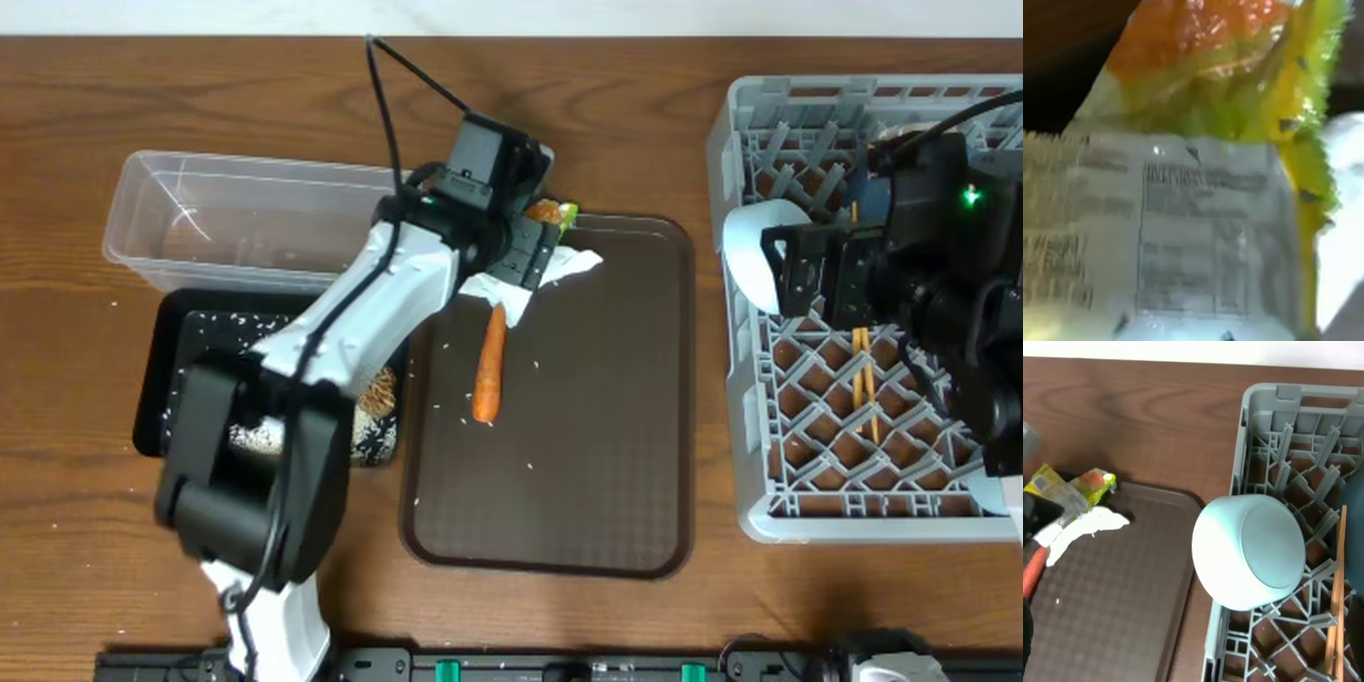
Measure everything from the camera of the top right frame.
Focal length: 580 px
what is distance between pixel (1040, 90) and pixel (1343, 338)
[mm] Around 110mm.
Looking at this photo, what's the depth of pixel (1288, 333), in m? Around 0.136m.
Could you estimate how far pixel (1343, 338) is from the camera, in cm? Around 16.8cm.
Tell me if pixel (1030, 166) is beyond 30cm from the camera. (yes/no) No.
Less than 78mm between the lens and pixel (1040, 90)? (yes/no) No.
